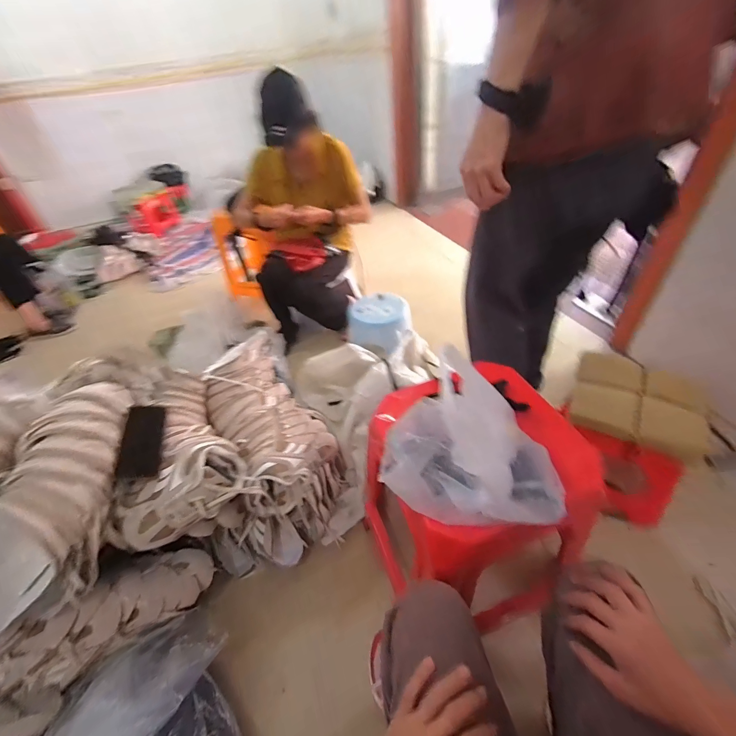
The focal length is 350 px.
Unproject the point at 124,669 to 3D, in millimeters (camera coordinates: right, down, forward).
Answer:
(-448, 554, 644)

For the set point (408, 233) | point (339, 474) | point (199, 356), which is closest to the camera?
point (339, 474)

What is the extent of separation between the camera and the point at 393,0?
6.549 ft

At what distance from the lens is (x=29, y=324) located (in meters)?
1.881

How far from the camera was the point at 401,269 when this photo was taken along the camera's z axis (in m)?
2.681

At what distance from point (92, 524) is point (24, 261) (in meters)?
1.885

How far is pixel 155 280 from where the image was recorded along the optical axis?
7.257 ft

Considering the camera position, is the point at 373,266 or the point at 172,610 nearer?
the point at 172,610

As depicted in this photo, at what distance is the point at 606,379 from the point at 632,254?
44.7cm

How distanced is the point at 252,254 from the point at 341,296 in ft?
1.668

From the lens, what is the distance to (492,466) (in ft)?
1.471

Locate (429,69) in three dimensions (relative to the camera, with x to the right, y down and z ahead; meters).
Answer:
(0.387, -1.870, 2.194)

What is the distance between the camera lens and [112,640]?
26.33 inches

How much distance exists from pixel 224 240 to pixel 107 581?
1.355m

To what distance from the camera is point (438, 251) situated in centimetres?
249.3

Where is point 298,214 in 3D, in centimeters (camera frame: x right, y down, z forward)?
(-24.5, -54.0, 122.9)

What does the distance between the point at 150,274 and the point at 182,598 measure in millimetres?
2171

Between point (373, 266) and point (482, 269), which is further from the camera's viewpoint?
point (373, 266)

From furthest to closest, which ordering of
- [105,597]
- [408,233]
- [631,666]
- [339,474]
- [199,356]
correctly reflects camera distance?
[408,233] → [199,356] → [339,474] → [105,597] → [631,666]

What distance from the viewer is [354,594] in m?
0.926

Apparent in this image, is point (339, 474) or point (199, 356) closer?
point (339, 474)

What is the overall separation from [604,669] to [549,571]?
0.352m

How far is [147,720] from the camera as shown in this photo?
0.605 metres
